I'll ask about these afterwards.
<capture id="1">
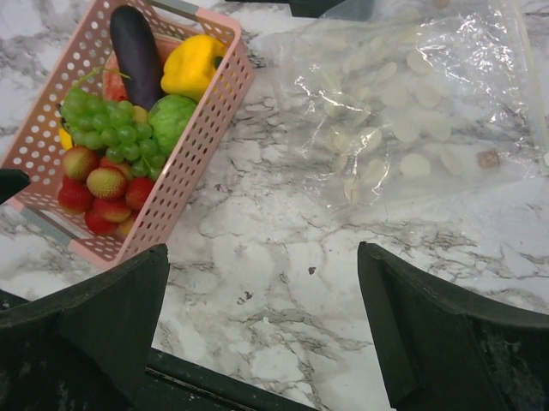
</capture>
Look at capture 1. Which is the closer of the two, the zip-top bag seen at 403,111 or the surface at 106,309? surface at 106,309
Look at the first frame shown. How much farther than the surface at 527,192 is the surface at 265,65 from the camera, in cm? 9.1
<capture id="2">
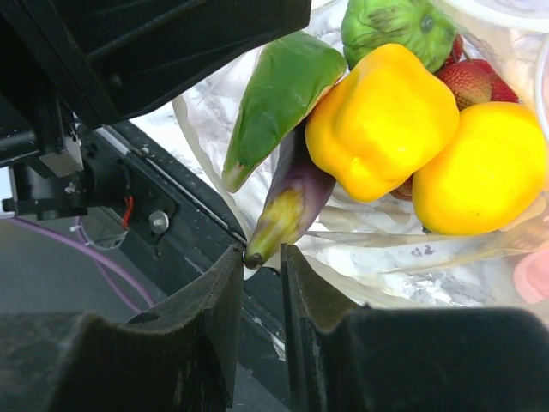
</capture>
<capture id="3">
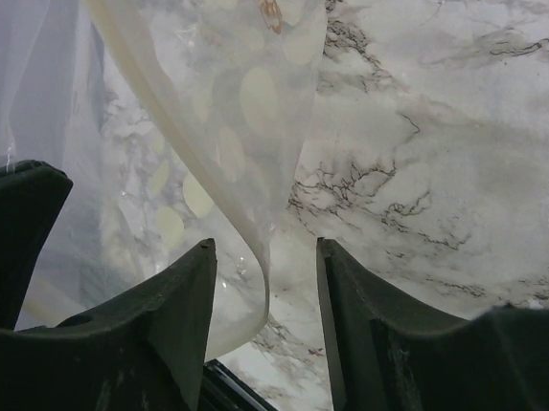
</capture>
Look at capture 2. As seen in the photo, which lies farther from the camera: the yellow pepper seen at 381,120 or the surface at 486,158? surface at 486,158
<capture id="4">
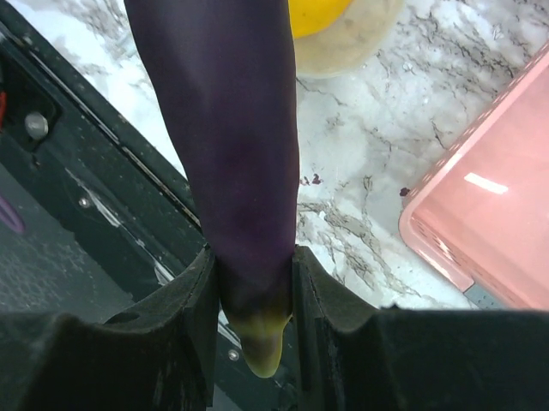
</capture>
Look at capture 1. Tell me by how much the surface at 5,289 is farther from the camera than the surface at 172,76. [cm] 8.1
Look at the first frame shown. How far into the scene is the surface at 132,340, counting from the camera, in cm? 11.0
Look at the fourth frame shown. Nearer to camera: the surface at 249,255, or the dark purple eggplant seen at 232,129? dark purple eggplant seen at 232,129
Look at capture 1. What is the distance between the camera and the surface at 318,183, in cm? 38.9
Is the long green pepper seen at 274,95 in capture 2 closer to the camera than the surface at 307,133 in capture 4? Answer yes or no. yes
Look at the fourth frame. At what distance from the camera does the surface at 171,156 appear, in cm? 34.9
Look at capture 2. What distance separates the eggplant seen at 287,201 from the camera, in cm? 15.8
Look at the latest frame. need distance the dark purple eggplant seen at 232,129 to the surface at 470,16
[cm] 26.3
